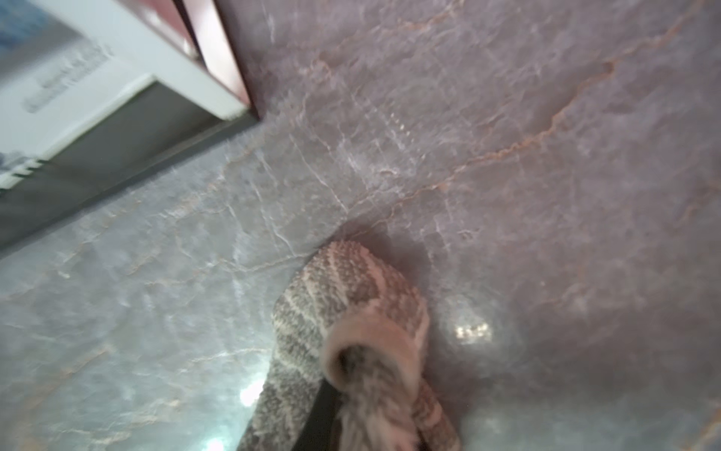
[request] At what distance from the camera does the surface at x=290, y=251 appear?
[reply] Around 11.6 centimeters
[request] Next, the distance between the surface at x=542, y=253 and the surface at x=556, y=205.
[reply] Around 1.9 centimeters
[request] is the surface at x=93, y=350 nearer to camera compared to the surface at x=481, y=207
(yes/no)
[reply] No
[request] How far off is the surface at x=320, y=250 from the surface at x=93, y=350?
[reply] Around 12.6 centimeters
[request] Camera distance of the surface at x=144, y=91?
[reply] Around 9.5 centimeters
